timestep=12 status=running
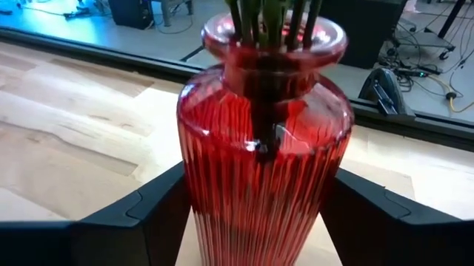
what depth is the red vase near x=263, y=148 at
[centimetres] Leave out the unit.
6.1
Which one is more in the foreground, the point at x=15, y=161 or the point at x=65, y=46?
point at x=15, y=161
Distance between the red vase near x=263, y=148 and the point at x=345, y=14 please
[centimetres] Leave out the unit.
240.8
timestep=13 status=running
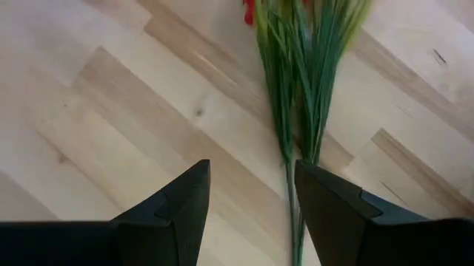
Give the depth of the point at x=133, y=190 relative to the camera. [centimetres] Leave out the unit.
19.4
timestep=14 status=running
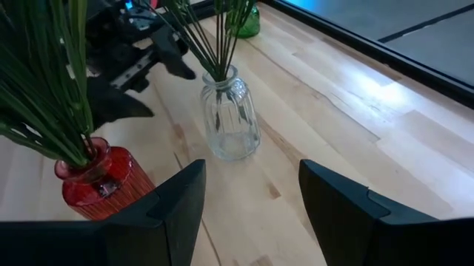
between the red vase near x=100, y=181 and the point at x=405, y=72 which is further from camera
point at x=405, y=72
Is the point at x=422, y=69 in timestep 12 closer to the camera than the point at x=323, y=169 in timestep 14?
no
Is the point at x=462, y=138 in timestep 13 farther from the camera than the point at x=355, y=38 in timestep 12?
no
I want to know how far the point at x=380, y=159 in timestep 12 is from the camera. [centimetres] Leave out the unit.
20.4
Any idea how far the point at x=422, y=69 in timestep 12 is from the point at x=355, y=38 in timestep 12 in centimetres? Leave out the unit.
71.7
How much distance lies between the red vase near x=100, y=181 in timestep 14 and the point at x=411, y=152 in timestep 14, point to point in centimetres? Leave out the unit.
31.6
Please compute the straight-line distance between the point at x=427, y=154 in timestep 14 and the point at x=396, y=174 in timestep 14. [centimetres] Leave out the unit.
4.8
